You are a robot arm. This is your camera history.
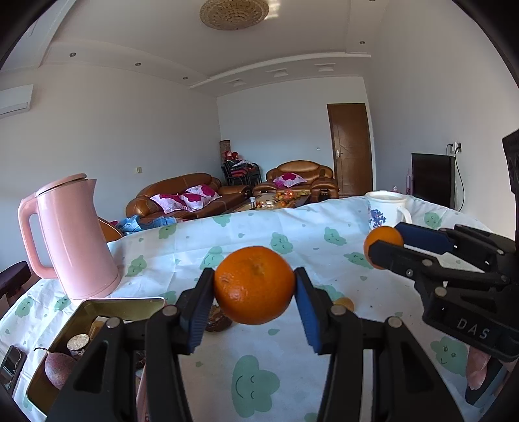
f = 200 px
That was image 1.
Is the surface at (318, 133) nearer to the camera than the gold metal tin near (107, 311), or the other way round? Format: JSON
{"answer": "gold metal tin near (107, 311)"}
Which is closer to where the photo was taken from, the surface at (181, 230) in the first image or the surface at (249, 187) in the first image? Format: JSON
{"answer": "surface at (181, 230) in the first image"}
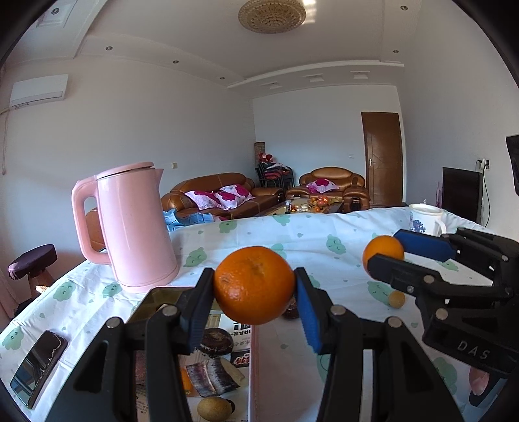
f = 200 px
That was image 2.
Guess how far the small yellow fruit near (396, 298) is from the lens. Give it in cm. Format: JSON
{"answer_cm": 21}
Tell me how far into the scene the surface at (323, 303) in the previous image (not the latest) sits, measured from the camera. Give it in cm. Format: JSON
{"answer_cm": 8}
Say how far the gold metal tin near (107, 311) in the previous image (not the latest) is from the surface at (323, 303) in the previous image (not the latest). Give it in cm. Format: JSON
{"answer_cm": 29}
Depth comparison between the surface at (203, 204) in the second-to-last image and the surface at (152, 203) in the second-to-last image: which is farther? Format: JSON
{"answer": "surface at (203, 204) in the second-to-last image"}
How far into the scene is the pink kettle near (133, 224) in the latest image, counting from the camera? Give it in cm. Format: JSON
{"answer_cm": 30}
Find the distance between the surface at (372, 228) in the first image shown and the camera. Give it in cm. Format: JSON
{"answer_cm": 38}
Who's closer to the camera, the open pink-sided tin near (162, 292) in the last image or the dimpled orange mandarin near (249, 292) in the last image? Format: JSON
{"answer": "dimpled orange mandarin"}
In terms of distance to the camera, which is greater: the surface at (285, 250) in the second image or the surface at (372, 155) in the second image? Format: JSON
{"answer": "surface at (372, 155) in the second image"}
